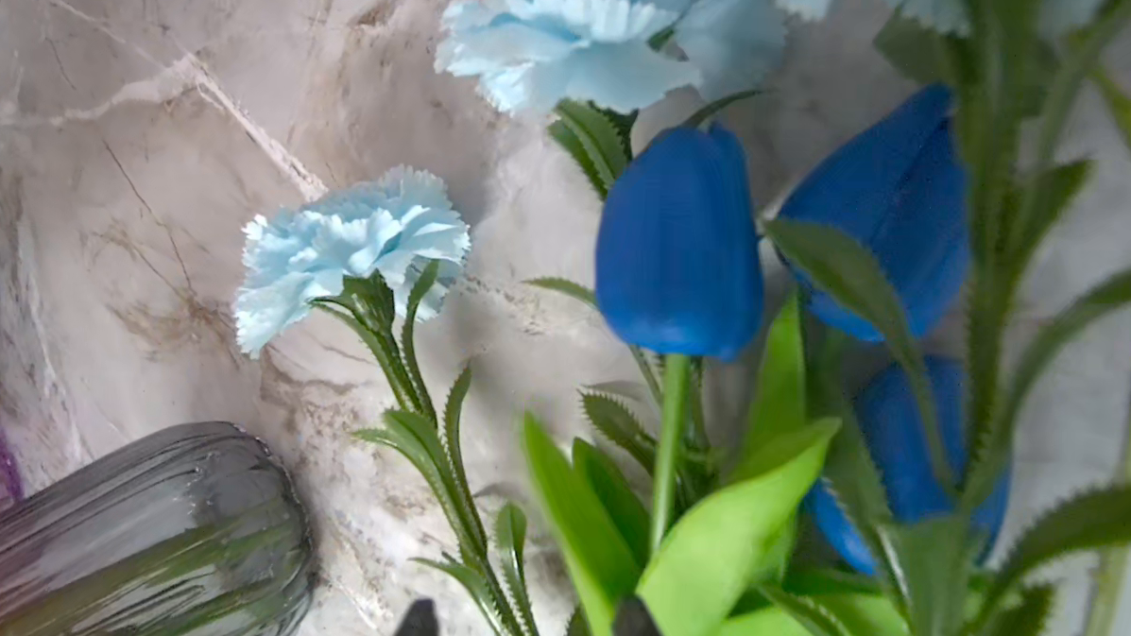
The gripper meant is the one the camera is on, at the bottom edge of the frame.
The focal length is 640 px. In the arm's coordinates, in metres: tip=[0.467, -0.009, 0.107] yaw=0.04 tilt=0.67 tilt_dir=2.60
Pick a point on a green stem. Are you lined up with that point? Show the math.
Green stem: at (668, 455)
Going straight down, the gripper lands at: (665, 492)
Error right in the image ≈ 0.000 m
Error up in the image ≈ 0.008 m
Image right, in the arm's axes = (cos(yaw), sin(yaw)) = (cos(0.04), sin(0.04)) = (0.999, 0.040)
Image up, in the arm's axes = (-sin(yaw), cos(yaw)) = (-0.040, 0.999)
Move = error right · image right + error up · image up = 0.000 · (0.999, 0.040) + 0.008 · (-0.040, 0.999) = (0.000, 0.008) m
New position = tip + move = (0.467, -0.009) + (0.000, 0.008) = (0.467, -0.001) m
Length of the move = √(0.000² + 0.008²) = 0.008 m
Lined up (within 0.02 m)? 0.008 < 0.02, so yes
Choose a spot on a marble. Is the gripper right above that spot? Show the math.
Marble: at (190, 77)
Going straight down, the gripper lands at: (665, 492)
Error right in the image ≈ -0.227 m
Error up in the image ≈ 0.104 m
Image right, in the arm's axes = (cos(yaw), sin(yaw)) = (cos(0.04), sin(0.04)) = (0.999, 0.040)
Image up, in the arm's axes = (-sin(yaw), cos(yaw)) = (-0.040, 0.999)
Move = error right · image right + error up · image up = -0.227 · (0.999, 0.040) + 0.104 · (-0.040, 0.999) = (-0.231, 0.095) m
New position = tip + move = (0.467, -0.009) + (-0.231, 0.095) = (0.236, 0.086) m
Length of the move = √((-0.231)² + 0.095²) = 0.250 m
Lined up (within 0.02 m)? 0.250 ≥ 0.02, so no
